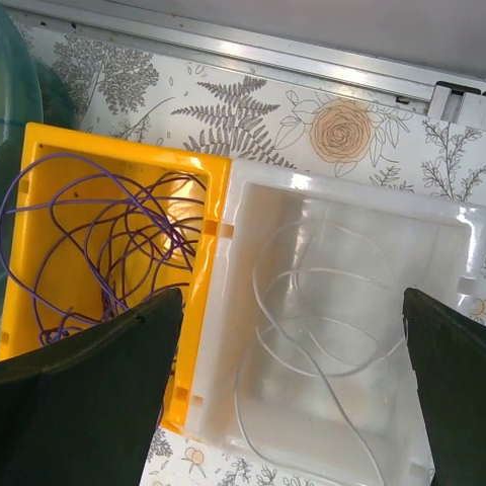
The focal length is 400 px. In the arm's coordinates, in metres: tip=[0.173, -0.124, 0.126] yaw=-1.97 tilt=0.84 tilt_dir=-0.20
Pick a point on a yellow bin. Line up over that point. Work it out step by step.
Yellow bin: pixel (68, 284)
Spot straight below the gripper: (331, 268)
Error right in the image ≈ -0.161 m
Error up in the image ≈ -0.009 m
Image right, in the arm's axes = (cos(yaw), sin(yaw)) = (cos(-1.97), sin(-1.97)) = (-0.389, -0.921)
Image up, in the arm's axes = (-sin(yaw), cos(yaw)) = (0.921, -0.389)
Move = error right * image right + error up * image up = -0.161 * (-0.389, -0.921) + (-0.009) * (0.921, -0.389) = (0.054, 0.152) m
Target = tip + move = (0.173, -0.124) + (0.054, 0.152) = (0.227, 0.028) m
Distance to move = sqrt(0.054^2 + 0.152^2) = 0.161 m
Already lined up (within 0.02 m)? 0.161 >= 0.02, so no
